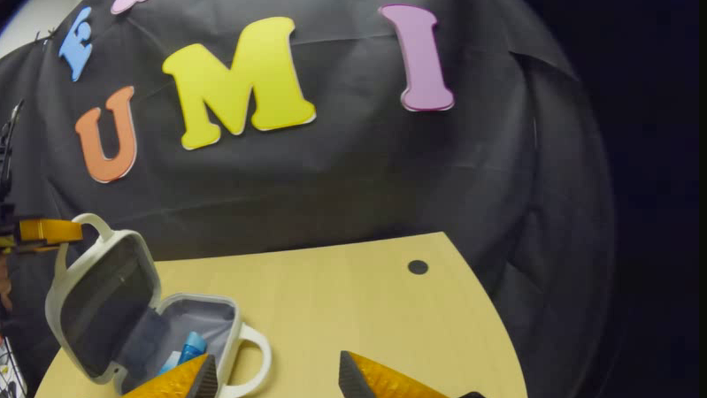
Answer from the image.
(1) Which is further off, the point at 167,165 or the worktop seen at 345,310?
(1) the worktop seen at 345,310
(2) the point at 167,165
Solution: 2
(2) what depth is the point at 455,85 at
(1) 144 cm
(2) 71 cm
(3) 292 cm
Solution: 2
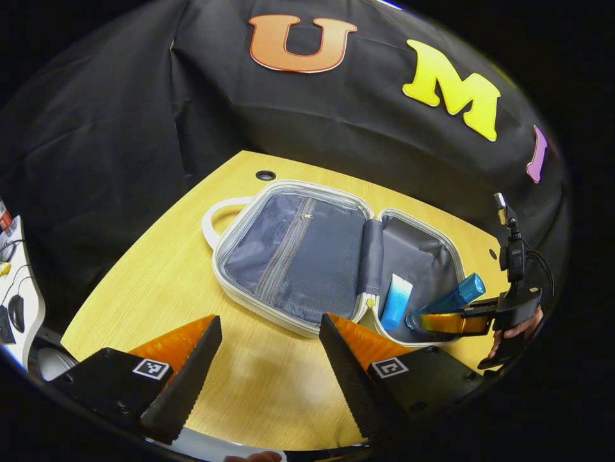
(3) Which is further off, the point at 268,167 or the point at 352,260?
(1) the point at 352,260
(2) the point at 268,167
Solution: 2
(4) what depth is the suitcase seen at 314,256 at
(1) 30 cm
(2) 80 cm
(3) 49 cm
(4) 19 cm
Solution: 1
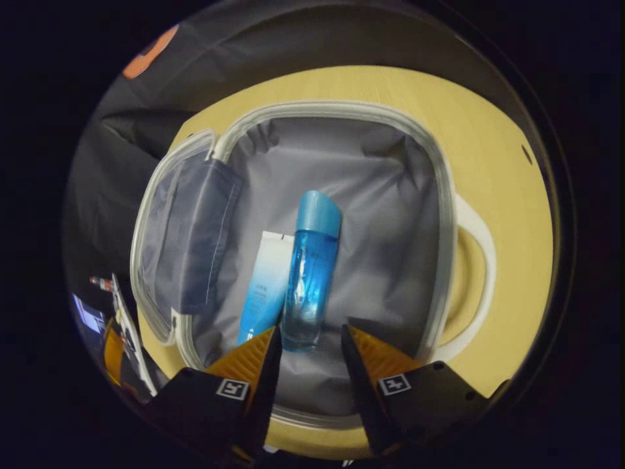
(5) what depth is the point at 375,383 at
(1) 6 cm
(2) 4 cm
Solution: 1
